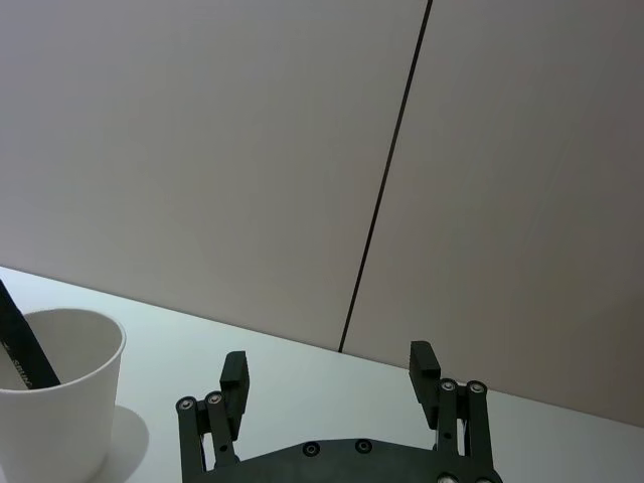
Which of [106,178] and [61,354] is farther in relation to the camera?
[106,178]

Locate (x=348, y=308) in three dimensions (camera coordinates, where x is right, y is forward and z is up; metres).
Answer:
(0.035, 0.475, -0.080)

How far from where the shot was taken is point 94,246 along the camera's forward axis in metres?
0.502

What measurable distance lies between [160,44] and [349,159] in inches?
8.80

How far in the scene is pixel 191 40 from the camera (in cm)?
39.1

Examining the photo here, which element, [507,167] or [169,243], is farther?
[169,243]

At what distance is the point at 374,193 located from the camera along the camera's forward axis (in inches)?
16.45

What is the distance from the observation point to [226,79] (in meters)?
0.399

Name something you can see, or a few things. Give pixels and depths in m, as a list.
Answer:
- cup (55, 422): 0.243 m
- dark pen (22, 347): 0.265 m

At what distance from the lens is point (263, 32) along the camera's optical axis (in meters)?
0.377

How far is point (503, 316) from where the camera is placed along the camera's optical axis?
1.463 ft

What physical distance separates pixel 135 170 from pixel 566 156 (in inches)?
17.81

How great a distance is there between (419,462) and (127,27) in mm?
459

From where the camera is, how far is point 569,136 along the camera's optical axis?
14.35 inches

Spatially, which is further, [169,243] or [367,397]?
[169,243]

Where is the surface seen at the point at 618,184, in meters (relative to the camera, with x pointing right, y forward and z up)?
(0.283, 0.372, 0.054)

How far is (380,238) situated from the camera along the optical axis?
435 mm

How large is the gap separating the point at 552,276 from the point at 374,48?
296 millimetres
